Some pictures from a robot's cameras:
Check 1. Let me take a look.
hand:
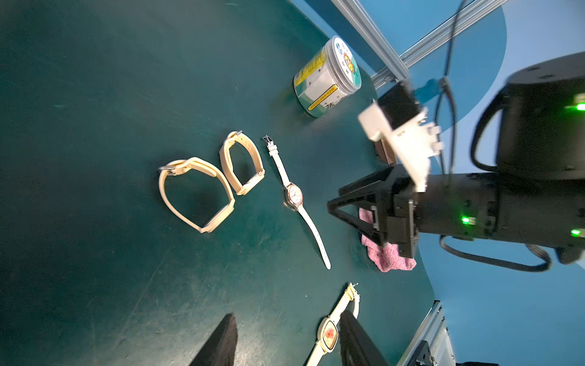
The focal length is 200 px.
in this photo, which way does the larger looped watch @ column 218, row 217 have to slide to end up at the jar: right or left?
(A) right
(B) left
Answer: (A)
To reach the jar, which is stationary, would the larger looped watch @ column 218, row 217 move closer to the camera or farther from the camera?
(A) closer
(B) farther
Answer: (B)
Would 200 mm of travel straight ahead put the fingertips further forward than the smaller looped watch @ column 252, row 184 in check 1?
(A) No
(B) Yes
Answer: (B)
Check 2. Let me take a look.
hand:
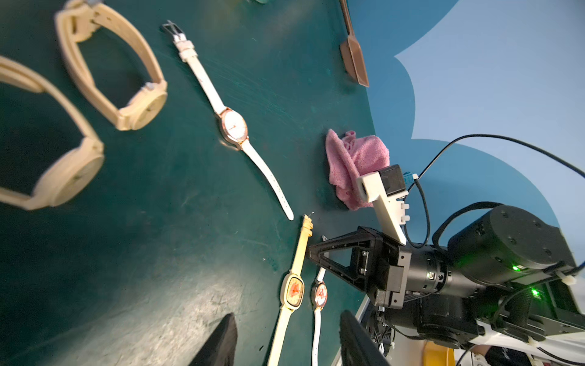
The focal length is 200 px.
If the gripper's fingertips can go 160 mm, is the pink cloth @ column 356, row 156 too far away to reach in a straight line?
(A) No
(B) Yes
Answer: (B)
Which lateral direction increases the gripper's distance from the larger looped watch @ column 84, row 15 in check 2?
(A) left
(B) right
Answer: (B)
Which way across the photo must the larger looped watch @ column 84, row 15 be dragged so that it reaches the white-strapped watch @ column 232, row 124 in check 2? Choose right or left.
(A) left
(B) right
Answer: (B)
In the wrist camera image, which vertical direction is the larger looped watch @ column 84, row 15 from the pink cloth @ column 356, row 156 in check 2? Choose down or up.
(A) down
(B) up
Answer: (B)
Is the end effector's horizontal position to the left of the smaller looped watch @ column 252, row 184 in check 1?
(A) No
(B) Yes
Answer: (A)
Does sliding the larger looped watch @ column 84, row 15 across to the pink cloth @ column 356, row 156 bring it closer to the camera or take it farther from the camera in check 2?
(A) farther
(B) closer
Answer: (A)
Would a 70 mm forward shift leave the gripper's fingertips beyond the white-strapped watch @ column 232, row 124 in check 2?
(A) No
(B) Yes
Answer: (A)
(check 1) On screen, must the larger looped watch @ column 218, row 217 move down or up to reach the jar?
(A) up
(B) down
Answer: (A)
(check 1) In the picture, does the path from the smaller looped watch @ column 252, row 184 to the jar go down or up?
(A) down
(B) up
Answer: (B)
